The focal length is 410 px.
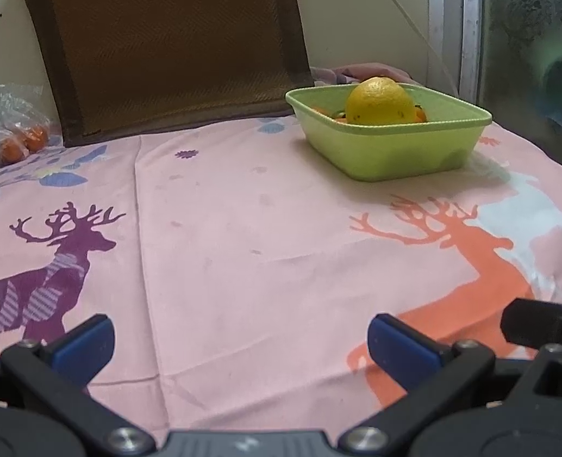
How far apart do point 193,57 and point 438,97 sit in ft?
1.153

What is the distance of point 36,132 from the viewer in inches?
19.85

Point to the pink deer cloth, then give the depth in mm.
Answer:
(237, 231), 288 mm

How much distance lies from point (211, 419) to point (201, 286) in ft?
0.297

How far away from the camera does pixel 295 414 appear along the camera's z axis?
169mm

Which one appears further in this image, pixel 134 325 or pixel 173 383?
pixel 134 325

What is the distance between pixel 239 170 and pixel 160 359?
8.91 inches

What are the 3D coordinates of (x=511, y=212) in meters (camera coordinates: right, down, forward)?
(0.191, -0.012, 0.297)

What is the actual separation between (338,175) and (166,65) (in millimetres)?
347

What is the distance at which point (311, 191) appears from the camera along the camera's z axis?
33.6 centimetres

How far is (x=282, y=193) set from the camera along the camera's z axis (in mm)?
335

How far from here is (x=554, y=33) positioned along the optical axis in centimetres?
45.3

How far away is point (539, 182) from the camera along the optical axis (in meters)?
0.344

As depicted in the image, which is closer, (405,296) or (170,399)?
(170,399)

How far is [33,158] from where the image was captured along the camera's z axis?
0.484 metres

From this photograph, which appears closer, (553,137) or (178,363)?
(178,363)

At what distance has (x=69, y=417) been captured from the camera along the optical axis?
61 mm

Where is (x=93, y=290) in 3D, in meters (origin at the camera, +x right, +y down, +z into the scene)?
(-0.117, 0.040, 0.234)
